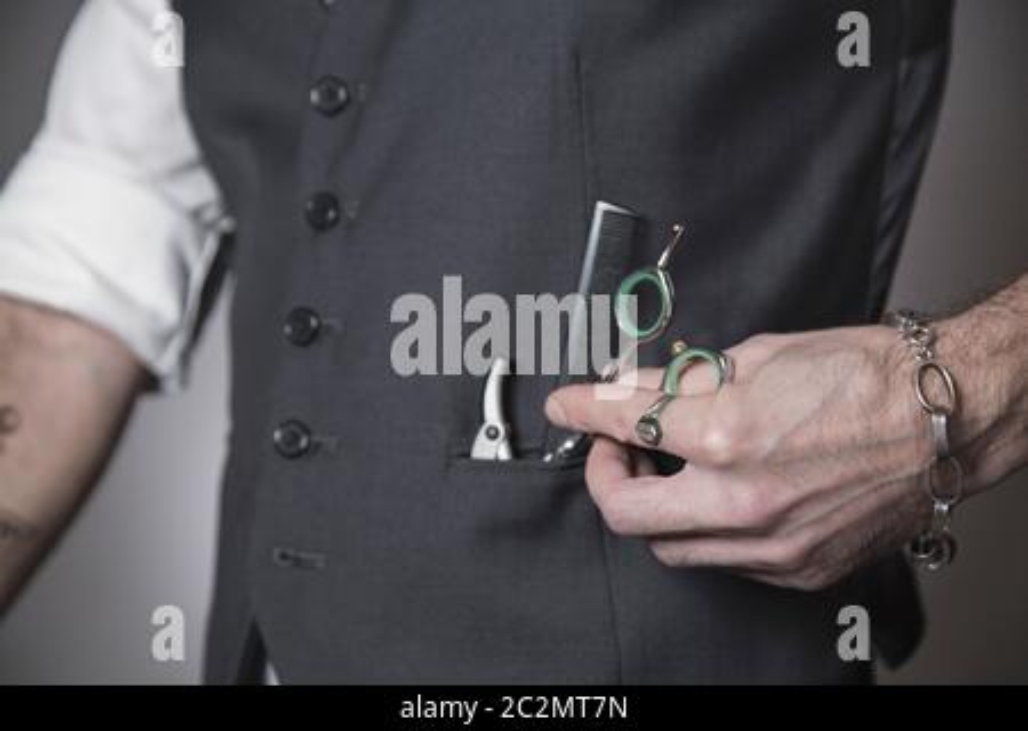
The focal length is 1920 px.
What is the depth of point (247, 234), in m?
0.701
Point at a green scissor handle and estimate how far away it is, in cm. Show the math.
Position in the image: (661, 288)
Edge pixels: (629, 336), (679, 225)
Size in the image = √((679 - 629)² + (336 - 225)²) = 122 px
Real size ≈ 3.8 cm
Depth = focal length × real size / size in the image = 1920 × 3.8 / 122 = 59.8 cm
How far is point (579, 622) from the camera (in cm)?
60.6
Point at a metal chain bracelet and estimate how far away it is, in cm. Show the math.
Position in the image: (940, 432)
Edge pixels: (919, 314), (944, 565)
Size in the image = √((944 - 919)² + (565 - 314)²) = 252 px
Real size ≈ 7.5 cm
Depth = focal length × real size / size in the image = 1920 × 7.5 / 252 = 57.1 cm
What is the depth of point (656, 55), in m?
0.605
